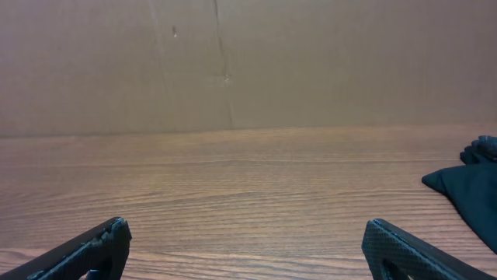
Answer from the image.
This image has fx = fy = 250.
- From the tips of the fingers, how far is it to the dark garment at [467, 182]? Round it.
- The dark garment at [467, 182] is located 41 centimetres from the end effector's fingertips.
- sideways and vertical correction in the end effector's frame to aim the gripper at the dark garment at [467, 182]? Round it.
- The sideways and vertical offset from the gripper's axis to the dark garment at [467, 182] is 31 centimetres right and 13 centimetres down.
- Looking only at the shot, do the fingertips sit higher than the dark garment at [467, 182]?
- No.
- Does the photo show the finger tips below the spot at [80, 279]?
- No.
